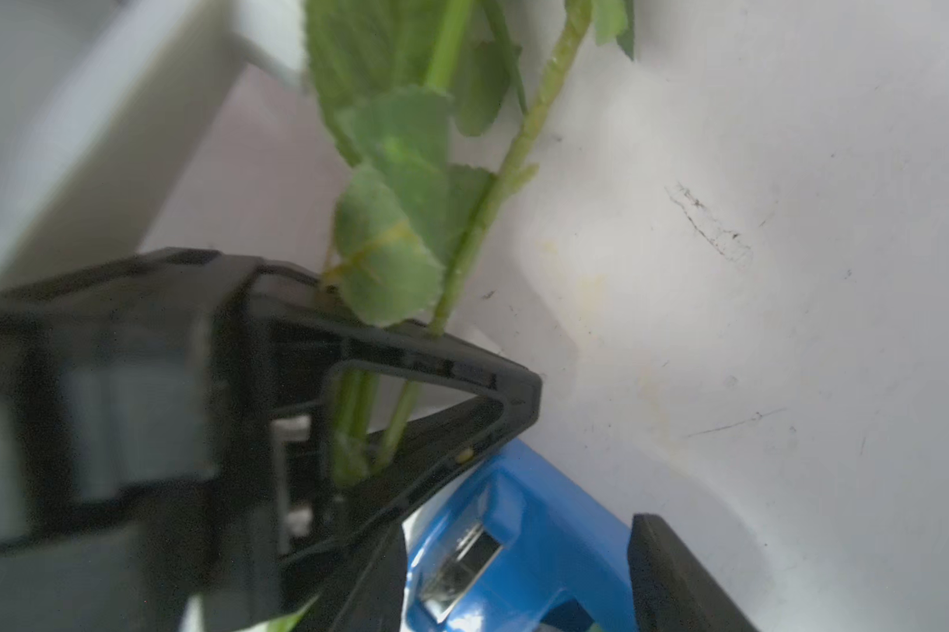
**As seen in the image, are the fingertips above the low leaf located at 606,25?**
No.

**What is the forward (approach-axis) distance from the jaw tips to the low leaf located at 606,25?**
6.1 centimetres.

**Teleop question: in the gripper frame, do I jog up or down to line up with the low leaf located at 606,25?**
It's up.

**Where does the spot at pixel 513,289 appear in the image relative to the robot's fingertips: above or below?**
In the image, the spot at pixel 513,289 is above the robot's fingertips.

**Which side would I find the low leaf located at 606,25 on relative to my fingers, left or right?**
Confirmed: right.

